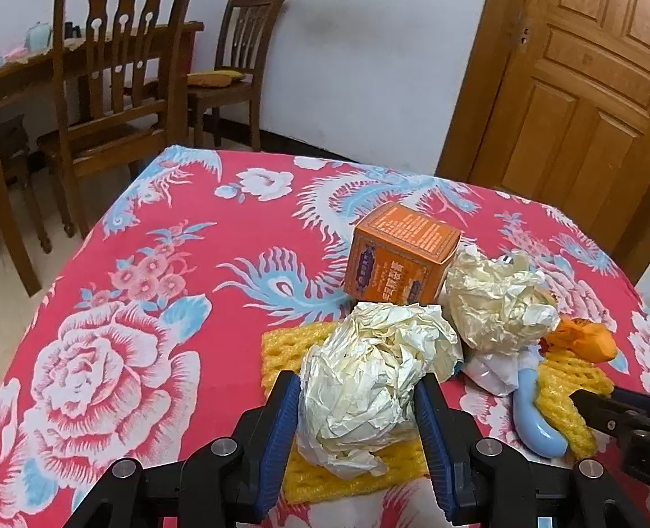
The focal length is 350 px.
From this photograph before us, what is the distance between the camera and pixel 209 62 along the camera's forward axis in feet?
5.645

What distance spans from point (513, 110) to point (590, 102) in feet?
1.187

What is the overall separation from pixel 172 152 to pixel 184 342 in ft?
0.959

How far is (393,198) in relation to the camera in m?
0.353

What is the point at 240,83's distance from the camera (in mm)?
1502

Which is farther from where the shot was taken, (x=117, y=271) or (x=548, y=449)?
(x=117, y=271)

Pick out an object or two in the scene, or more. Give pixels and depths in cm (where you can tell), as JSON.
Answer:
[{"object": "orange box", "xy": [401, 260], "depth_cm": 16.6}, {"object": "wooden door", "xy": [603, 47], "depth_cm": 85.3}, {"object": "table", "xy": [105, 333], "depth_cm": 17.5}, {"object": "crumpled cream paper ball", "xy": [374, 385], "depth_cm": 10.0}, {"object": "yellow foam net", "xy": [311, 474]}]

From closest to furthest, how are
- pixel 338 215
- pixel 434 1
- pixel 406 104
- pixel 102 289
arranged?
pixel 102 289 → pixel 338 215 → pixel 434 1 → pixel 406 104

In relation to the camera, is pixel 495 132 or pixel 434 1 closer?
pixel 434 1

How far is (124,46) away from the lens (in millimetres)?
652

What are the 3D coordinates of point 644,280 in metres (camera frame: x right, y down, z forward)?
(1.271, 0.036, 0.948)

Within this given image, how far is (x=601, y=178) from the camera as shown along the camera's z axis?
110.0cm

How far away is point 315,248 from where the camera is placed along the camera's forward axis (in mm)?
265

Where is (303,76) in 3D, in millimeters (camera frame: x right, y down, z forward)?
(-122, -924, 1527)

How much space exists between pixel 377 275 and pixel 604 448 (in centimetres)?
18.5

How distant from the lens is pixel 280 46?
1.513 m

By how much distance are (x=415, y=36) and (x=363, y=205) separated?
1231 mm

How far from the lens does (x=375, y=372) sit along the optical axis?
10.2 cm
